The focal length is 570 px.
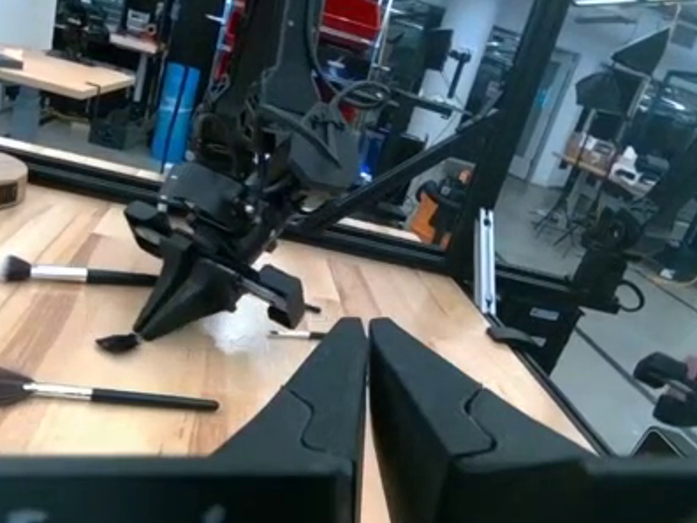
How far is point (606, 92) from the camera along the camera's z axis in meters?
4.19

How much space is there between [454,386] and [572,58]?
508.8 centimetres

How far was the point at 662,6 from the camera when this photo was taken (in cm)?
443.4

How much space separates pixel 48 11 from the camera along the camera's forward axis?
554 mm

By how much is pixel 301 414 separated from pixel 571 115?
4.75 meters

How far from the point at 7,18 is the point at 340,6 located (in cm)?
350.1

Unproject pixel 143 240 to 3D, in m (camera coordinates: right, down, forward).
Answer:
(-0.184, -0.019, 0.499)

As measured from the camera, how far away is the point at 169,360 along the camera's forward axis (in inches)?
16.84

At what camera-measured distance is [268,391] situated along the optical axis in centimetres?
42.9

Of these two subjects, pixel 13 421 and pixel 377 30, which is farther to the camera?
pixel 377 30

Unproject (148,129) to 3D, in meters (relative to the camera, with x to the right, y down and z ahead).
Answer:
(-1.208, -0.796, 3.350)

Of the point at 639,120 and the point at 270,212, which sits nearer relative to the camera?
the point at 270,212

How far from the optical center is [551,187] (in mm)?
4442

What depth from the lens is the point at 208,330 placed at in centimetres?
48.7

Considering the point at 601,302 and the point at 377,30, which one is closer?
the point at 601,302

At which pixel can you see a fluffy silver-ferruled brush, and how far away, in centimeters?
(83, 393), 35.9 centimeters

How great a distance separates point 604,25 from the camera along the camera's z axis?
4516mm

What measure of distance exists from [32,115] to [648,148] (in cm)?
411.4
